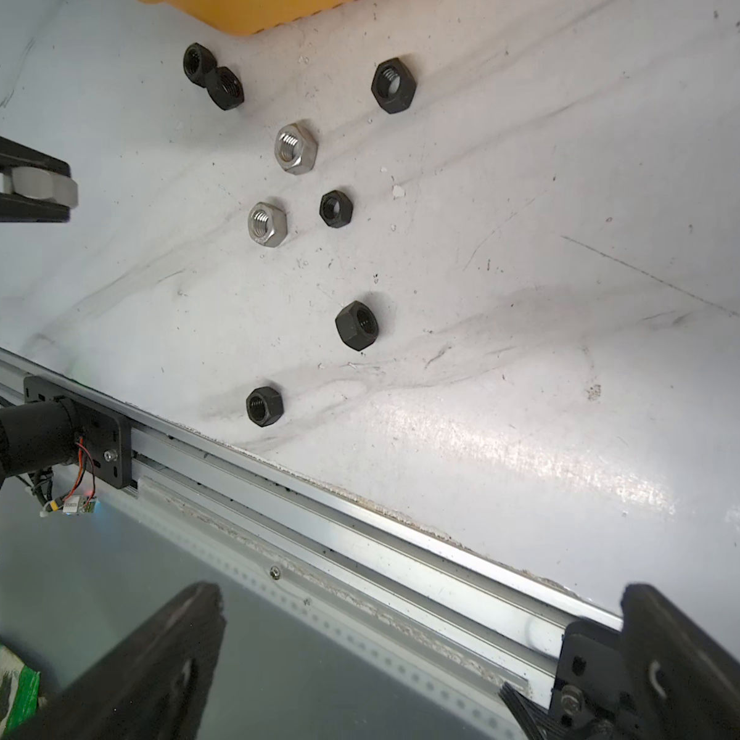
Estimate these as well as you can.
(1) How far should the end effector advance along its axis to be level with the silver nut near (295, 150)? Roughly is fine.
Solution: 23 centimeters
(2) how far to strafe and how far to raise or lower to aim at the small black nut near (335, 209)
Roughly is fine.
Solution: left 6 centimeters, up 6 centimeters
(3) Horizontally speaking, is the silver nut near (295, 150) right of the tool tip?
Solution: no
(4) How much further along its pointing direction must the tool tip go to reach the level of the small black nut near (335, 209)? Roughly is fine.
Solution: 21 centimeters
(5) Using the camera on my hand, how far up or down is the silver nut near (295, 150) from where I point? Roughly is fine.
Solution: up 9 centimeters
